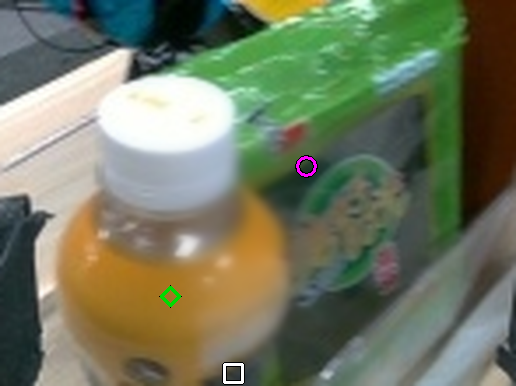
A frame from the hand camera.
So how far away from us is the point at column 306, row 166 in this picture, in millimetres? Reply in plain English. It's roughly 243 mm from the lens.
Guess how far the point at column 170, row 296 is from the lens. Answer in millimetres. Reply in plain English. Depth: 172 mm.
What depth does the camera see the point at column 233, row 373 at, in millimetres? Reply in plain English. Its depth is about 187 mm.
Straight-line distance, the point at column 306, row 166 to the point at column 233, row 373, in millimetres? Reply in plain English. I'd say 79 mm.
